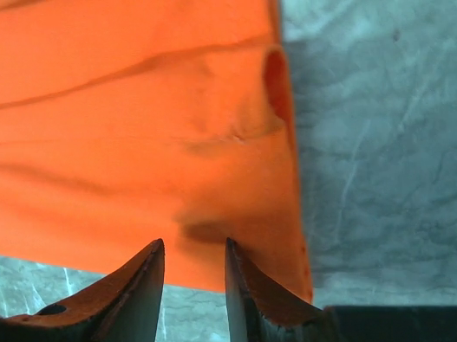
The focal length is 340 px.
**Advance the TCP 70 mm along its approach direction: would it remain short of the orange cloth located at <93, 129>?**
No.

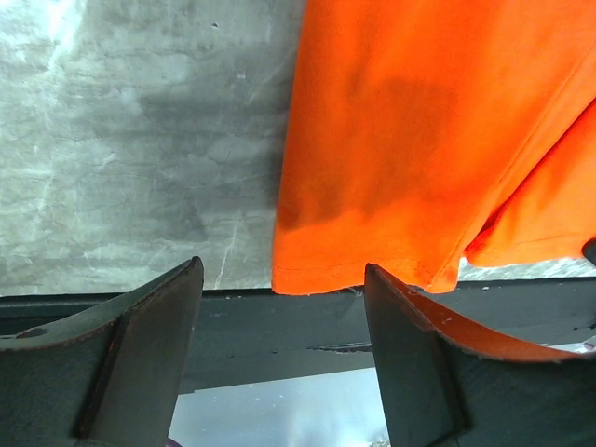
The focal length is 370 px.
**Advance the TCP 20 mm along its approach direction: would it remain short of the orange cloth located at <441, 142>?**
Yes.

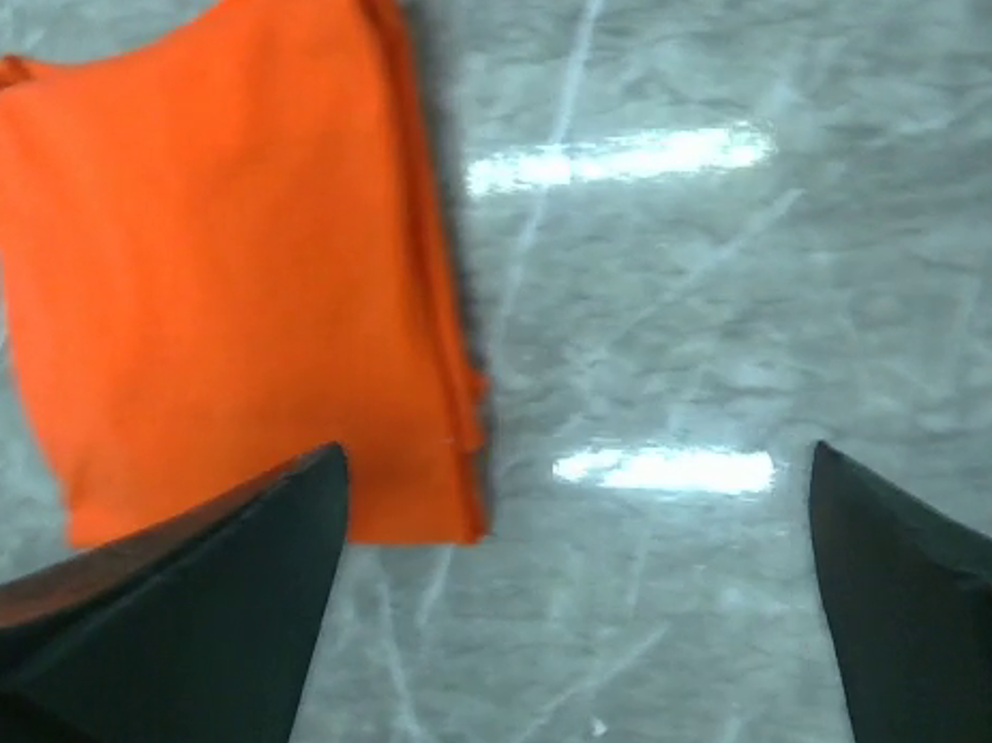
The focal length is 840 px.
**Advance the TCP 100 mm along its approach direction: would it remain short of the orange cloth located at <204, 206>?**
Yes.

